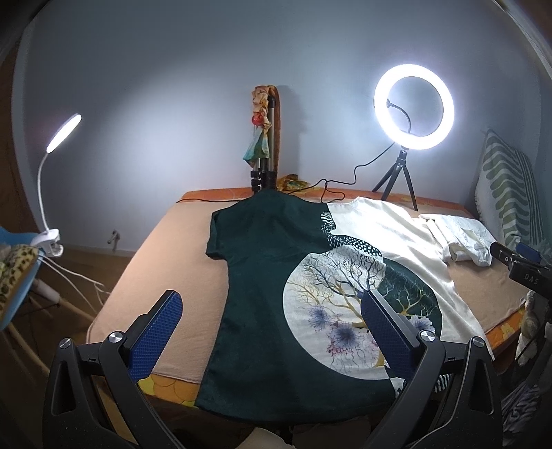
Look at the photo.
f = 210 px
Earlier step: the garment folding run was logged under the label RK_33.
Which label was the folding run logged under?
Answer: The folding run was logged under the label RK_33.
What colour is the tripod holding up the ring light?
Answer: The tripod is black.
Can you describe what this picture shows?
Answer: A dark green garment with a pale circular tree design is spread out on a tan-covered surface, lit by a ring light and a desk lamp, with two gripper jaws in the foreground.
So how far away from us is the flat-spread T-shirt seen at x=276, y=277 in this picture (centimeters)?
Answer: approx. 35.1 centimeters
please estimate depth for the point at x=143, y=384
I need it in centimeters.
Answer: approx. 18.4 centimeters
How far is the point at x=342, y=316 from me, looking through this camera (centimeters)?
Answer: approx. 28.2 centimeters
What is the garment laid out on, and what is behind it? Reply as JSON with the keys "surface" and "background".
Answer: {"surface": "flat surface with a tan cover", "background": "plain bluish-grey wall"}
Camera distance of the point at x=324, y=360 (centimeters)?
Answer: approx. 22.8 centimeters
